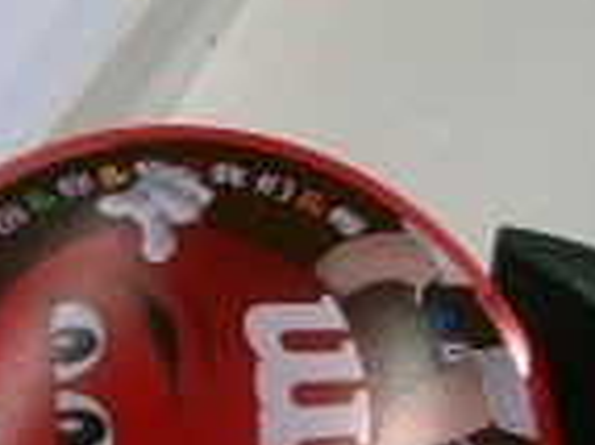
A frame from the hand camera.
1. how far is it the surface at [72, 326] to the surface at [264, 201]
It comes to 2 centimeters.
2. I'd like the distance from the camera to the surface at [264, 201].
I'd estimate 9 centimeters.
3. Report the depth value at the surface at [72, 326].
That's 8 centimeters.
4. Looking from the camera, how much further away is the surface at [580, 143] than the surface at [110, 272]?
Around 24 centimeters, I think.
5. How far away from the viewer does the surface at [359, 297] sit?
Maybe 8 centimeters.
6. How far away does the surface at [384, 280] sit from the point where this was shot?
9 centimeters or so.
